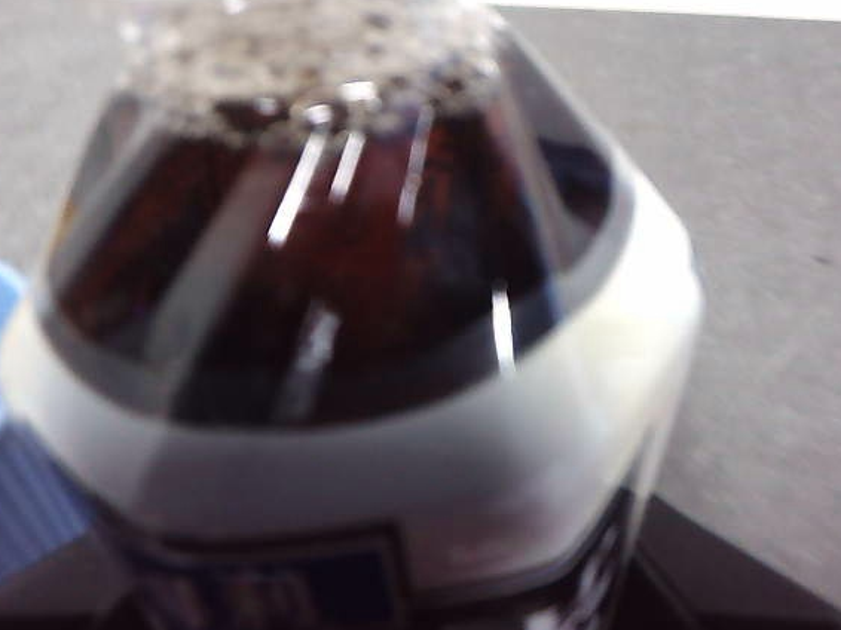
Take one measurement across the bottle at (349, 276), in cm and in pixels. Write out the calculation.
Real size ≈ 30.0 cm
Endpoints: (37, 276), (694, 276)
Size in the image = 694 − 37 = 657 px
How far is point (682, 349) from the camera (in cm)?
26.7
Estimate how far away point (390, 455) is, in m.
0.255
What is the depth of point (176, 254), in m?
0.334
